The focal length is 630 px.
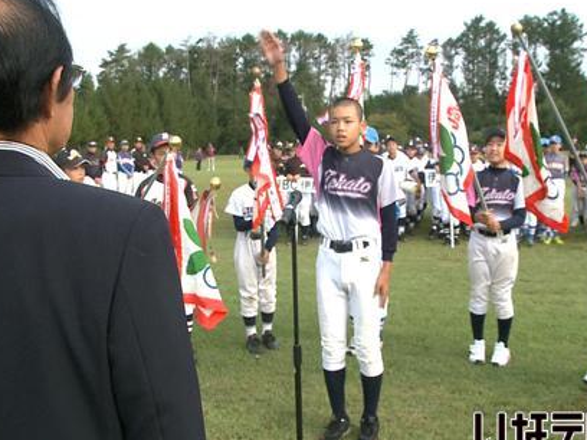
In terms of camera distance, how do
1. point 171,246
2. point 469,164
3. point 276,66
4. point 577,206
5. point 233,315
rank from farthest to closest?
point 577,206 → point 233,315 → point 469,164 → point 276,66 → point 171,246

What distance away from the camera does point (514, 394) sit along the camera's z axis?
5.84 meters

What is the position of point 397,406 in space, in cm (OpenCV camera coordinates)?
(91, 163, 558)

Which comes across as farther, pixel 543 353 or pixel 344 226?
pixel 543 353

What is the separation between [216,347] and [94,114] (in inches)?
1944

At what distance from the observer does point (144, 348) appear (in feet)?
3.82

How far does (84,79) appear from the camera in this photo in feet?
5.26

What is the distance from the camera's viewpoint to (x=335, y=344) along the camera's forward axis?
195 inches

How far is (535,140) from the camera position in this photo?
648 centimetres

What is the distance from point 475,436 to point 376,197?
78.7 inches

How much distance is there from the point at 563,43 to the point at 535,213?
250ft

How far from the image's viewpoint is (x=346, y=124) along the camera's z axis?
5.02 meters

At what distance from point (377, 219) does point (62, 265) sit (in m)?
4.14

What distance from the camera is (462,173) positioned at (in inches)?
250

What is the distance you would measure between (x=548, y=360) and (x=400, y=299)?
3.10m

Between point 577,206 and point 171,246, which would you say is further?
point 577,206

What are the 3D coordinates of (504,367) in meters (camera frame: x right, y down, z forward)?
(2.17, 1.52, 6.59)

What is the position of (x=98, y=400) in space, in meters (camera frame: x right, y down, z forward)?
(-0.37, 0.34, 1.19)

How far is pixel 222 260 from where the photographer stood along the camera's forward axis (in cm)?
1363

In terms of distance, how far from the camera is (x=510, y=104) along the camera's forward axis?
6568 mm

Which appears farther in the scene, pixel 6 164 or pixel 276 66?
pixel 276 66

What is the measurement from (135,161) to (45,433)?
16.2 m

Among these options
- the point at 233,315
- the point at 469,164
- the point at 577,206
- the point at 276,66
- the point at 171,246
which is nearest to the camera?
the point at 171,246
